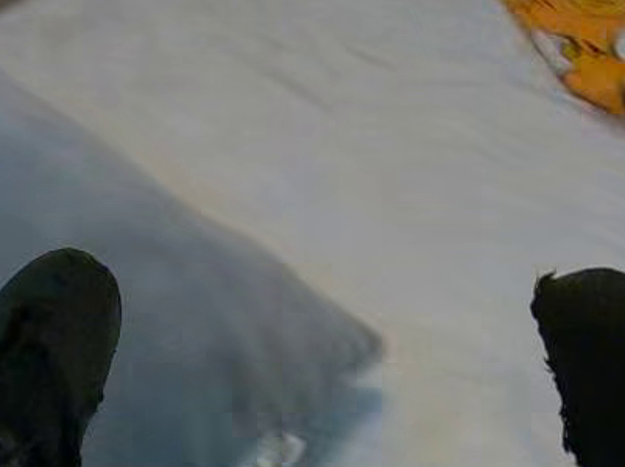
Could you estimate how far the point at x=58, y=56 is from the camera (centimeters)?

Around 69.4 cm

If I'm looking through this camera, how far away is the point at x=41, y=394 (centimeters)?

Around 6.9 cm

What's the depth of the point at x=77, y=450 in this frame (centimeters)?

Around 7.8 cm

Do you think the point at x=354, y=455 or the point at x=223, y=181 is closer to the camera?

The point at x=354, y=455

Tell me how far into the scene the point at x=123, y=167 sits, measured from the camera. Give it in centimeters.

Around 26.2 cm

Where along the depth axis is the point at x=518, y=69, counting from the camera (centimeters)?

Around 70.0 cm

